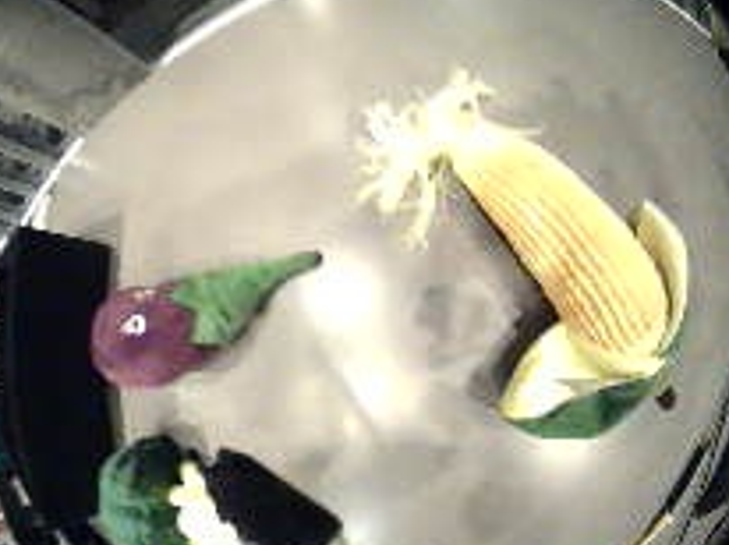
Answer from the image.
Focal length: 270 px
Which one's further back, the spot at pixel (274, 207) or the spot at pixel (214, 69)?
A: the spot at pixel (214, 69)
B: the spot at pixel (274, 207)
A
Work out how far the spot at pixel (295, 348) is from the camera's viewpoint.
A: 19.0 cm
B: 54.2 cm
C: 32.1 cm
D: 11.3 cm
A
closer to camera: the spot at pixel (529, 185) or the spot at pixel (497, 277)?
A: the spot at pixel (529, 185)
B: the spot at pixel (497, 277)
A
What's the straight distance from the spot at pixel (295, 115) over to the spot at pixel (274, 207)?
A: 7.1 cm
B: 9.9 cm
B
